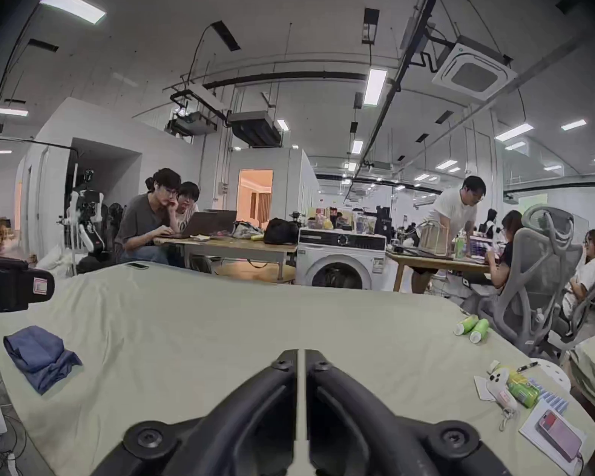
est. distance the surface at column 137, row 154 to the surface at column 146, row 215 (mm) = 4083
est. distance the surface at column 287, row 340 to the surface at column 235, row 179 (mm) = 6460
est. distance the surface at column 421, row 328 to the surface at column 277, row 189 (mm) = 6057
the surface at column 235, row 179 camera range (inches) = 250.3
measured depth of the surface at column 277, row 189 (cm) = 632.8
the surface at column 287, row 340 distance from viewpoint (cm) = 54.4
